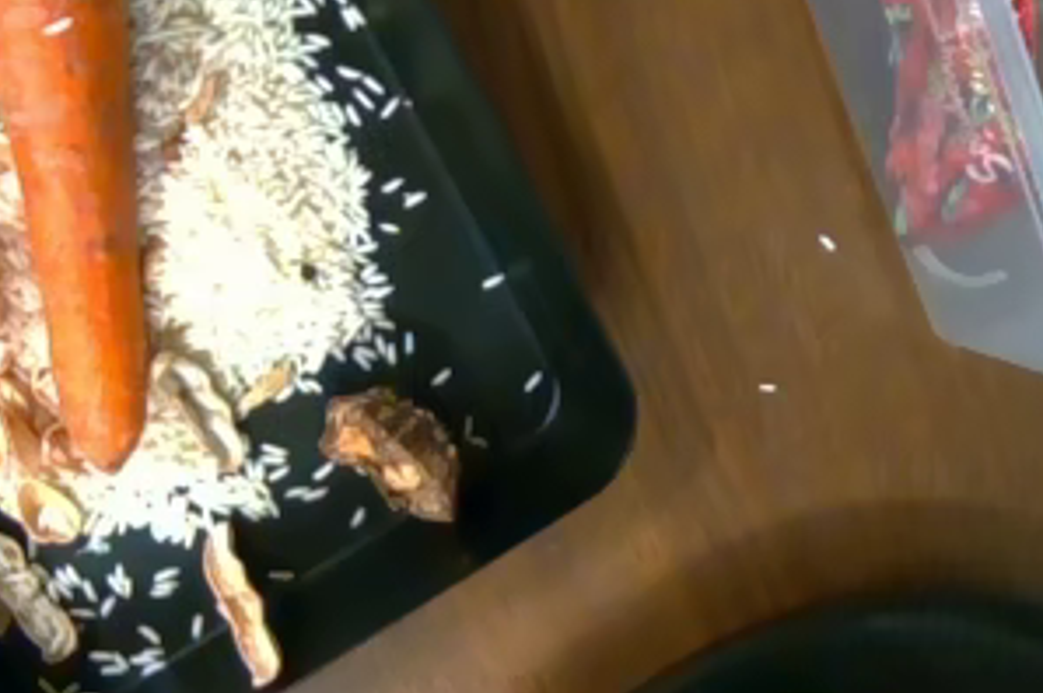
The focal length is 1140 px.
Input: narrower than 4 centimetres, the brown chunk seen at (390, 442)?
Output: Yep
